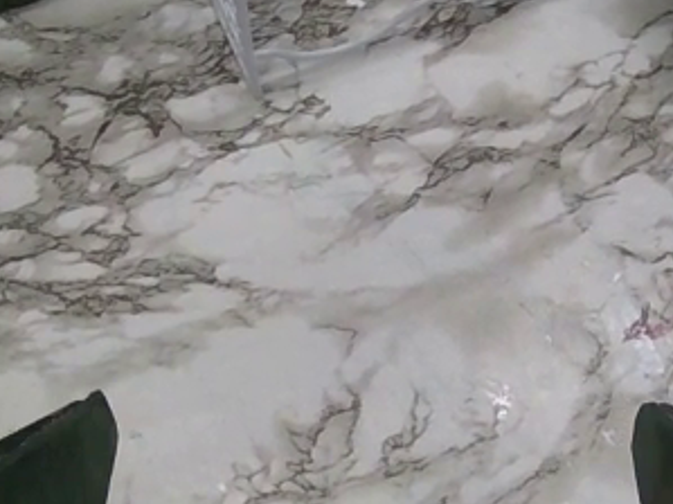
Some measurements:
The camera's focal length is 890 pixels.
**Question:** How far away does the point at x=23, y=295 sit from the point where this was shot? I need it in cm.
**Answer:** 36.2

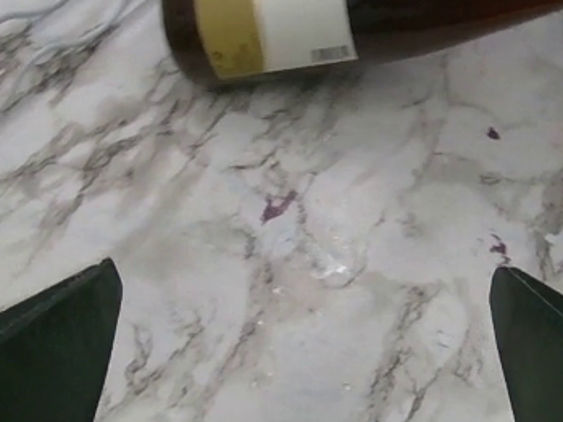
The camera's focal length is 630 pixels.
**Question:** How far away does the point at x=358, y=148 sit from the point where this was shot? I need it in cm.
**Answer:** 39.0

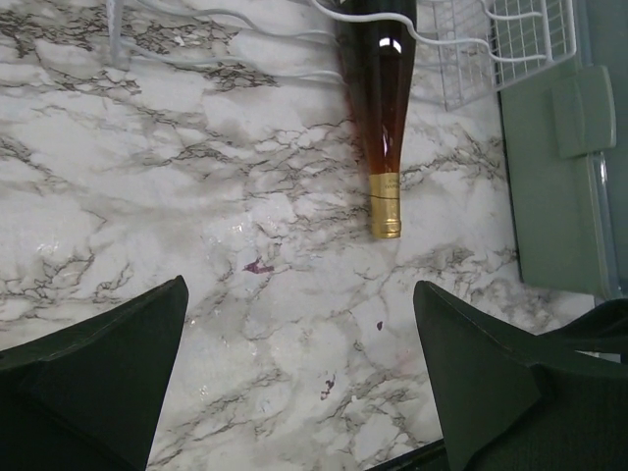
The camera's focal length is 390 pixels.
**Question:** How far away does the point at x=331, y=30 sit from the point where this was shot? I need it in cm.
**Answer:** 39.2

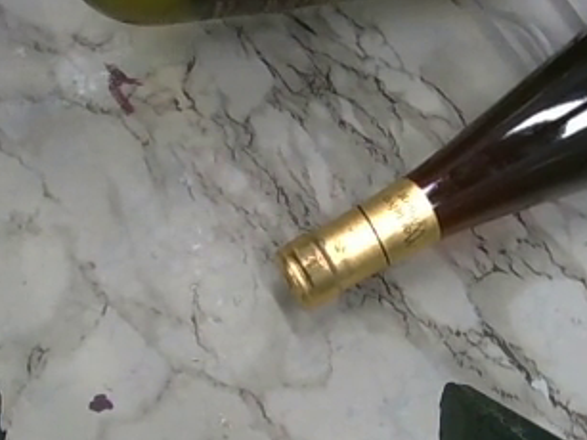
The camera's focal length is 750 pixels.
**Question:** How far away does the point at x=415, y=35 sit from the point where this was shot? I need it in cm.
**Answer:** 37.9

